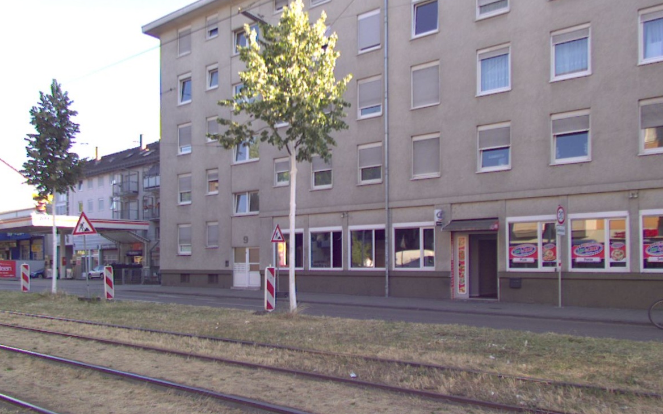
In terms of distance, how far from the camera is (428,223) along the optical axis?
22182mm

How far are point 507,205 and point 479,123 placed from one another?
3.06 meters

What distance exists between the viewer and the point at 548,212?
19662mm

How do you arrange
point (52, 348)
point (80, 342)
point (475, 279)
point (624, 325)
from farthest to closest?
1. point (475, 279)
2. point (624, 325)
3. point (80, 342)
4. point (52, 348)

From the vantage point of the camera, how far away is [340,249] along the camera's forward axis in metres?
29.8

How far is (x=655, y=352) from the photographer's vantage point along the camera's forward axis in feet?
26.7

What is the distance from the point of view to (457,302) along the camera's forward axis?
2079cm

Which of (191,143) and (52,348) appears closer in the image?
(52,348)

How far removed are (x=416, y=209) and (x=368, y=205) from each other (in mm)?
2163

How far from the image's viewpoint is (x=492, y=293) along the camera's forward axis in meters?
24.4

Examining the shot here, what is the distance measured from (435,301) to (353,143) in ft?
24.2

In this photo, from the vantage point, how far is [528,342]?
9045mm

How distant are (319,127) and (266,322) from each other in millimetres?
4303

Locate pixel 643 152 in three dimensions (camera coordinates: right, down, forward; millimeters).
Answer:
(9437, -1566, 18308)

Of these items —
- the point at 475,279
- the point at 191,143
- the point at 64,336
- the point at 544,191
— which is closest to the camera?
the point at 64,336

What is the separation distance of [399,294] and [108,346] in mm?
14804

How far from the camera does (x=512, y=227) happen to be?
21.3 meters

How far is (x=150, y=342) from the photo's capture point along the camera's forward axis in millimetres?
9548

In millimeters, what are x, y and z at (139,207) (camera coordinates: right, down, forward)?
(-20117, 21, 58156)

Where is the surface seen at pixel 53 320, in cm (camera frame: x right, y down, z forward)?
(-707, 278, 1366)

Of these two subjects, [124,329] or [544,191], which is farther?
[544,191]

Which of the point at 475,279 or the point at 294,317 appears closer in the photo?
the point at 294,317

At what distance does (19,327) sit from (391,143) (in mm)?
15494
